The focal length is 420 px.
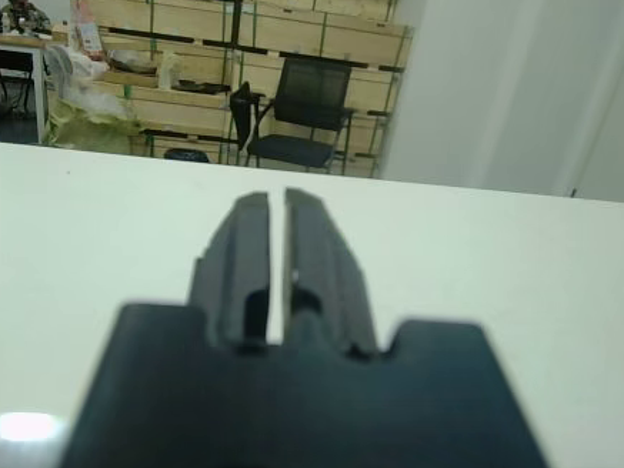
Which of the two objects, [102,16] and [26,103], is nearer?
[102,16]

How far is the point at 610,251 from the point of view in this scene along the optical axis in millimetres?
539

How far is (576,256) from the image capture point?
0.509m

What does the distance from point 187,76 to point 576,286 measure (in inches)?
109.69

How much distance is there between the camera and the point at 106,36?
2.618 metres

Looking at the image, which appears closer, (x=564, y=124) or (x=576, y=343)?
(x=576, y=343)

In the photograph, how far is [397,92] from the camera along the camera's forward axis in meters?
2.954

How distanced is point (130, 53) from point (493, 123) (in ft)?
7.920

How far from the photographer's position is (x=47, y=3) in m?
3.033

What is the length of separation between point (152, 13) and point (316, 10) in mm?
1055

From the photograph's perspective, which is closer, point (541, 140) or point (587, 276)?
point (587, 276)

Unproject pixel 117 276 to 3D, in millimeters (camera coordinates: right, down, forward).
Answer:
(-149, 32, 312)

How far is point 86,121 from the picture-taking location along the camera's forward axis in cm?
213.1

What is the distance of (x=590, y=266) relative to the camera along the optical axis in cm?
48.6

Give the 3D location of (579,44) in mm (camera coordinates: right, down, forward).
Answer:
(1654, -1179, 2765)

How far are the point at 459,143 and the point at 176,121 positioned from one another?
6.188ft

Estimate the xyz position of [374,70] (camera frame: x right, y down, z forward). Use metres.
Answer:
(0.417, -1.099, 2.880)

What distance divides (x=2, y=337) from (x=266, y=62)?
274.6 centimetres

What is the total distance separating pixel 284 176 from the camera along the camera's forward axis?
632 millimetres

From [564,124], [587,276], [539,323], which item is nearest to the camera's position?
[539,323]

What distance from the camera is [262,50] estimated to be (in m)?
2.727

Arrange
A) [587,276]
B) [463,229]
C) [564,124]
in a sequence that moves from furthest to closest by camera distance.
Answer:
[564,124] > [463,229] > [587,276]

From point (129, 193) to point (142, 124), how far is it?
2291 mm
